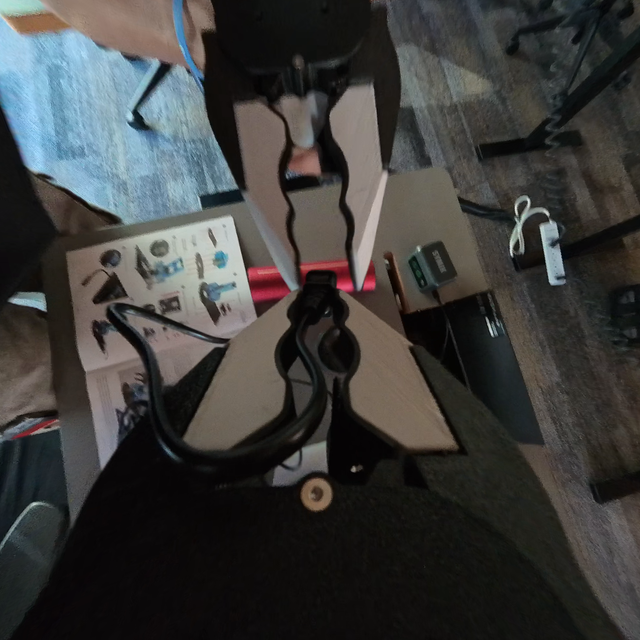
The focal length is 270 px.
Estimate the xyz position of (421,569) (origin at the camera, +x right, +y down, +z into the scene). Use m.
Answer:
(0.016, 0.039, 0.042)

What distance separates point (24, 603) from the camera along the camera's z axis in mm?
411

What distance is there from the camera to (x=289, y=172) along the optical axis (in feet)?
4.09

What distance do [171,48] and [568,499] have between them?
70.56 inches

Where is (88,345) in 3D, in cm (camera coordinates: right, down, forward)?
(-37.6, 4.2, 44.4)

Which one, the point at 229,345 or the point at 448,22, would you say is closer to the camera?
the point at 229,345

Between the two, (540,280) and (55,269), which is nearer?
(55,269)

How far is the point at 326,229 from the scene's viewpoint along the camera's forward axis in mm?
506

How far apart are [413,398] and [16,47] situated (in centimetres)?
231.7

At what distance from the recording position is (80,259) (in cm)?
46.5

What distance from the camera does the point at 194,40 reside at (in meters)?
0.22

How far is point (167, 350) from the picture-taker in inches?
17.77

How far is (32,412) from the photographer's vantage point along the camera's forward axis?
1.404ft

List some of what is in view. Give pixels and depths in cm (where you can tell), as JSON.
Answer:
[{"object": "grey table", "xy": [416, 213], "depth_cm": 52.4}, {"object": "printed sheet", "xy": [153, 269], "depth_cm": 46.9}, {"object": "black cable", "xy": [153, 365]}, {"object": "white power strip", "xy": [551, 255], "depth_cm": 116.1}, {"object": "black two-prong plug", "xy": [320, 282], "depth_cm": 14.0}, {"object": "red tube", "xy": [266, 276], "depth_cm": 42.1}]

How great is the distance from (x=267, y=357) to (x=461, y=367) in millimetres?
506

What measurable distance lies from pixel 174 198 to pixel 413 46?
148.8 centimetres

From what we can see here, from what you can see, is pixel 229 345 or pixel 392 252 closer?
pixel 229 345

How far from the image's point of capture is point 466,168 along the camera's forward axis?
1363 millimetres
